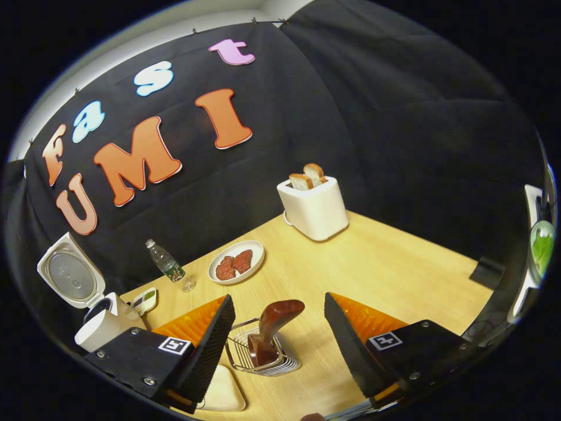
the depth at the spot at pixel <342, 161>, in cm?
Roughly 84.7 centimetres from the viewpoint.

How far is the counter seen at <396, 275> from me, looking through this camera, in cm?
The counter seen at <396, 275> sits about 27.0 centimetres away.

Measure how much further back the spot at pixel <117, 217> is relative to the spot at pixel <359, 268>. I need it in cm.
The spot at pixel <117, 217> is farther by 24.8 centimetres.

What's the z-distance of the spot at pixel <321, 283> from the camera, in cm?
Maybe 33.8 centimetres.

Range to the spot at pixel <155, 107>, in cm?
Around 51.9 centimetres.

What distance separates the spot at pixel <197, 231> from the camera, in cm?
Approximately 72.8 centimetres.

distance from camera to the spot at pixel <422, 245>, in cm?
Roughly 29.4 centimetres.

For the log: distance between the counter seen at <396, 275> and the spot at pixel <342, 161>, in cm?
The distance is about 71.2 centimetres.

